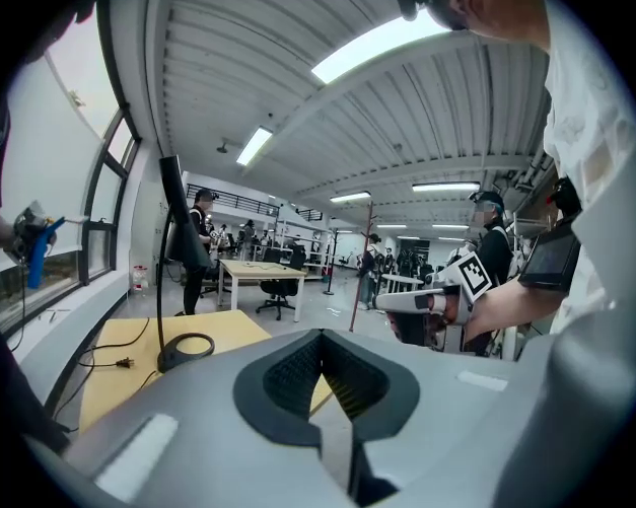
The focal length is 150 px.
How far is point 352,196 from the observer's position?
11.625 ft

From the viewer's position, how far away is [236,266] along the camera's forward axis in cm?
186.5

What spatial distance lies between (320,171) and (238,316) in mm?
3417

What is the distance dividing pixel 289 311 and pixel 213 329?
2091mm

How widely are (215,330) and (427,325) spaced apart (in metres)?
0.685

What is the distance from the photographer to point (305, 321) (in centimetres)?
221.9

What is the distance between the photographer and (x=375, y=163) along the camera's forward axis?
102.25 inches

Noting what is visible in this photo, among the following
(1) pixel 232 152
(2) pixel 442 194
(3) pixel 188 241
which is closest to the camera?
(3) pixel 188 241

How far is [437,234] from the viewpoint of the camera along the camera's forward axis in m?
4.740

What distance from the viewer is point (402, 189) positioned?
3.353 m

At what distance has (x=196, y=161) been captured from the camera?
280.7 cm

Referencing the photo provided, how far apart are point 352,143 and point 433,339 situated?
2775 millimetres

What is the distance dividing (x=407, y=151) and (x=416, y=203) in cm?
233.6

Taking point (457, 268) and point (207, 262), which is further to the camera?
point (207, 262)

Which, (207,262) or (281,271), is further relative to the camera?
(281,271)

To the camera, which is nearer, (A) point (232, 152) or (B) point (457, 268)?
(B) point (457, 268)

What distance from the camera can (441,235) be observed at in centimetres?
465.5

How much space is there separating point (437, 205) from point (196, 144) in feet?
19.510

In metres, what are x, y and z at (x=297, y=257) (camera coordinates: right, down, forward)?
(-0.333, 0.050, 2.498)

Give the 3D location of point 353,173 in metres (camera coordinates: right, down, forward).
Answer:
(0.785, -1.776, 3.134)

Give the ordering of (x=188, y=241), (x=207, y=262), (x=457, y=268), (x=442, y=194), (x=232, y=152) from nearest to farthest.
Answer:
(x=457, y=268), (x=188, y=241), (x=207, y=262), (x=232, y=152), (x=442, y=194)

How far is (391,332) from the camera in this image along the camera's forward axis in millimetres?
2158

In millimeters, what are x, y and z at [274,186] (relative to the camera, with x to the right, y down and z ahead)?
(-1317, -2067, 4345)
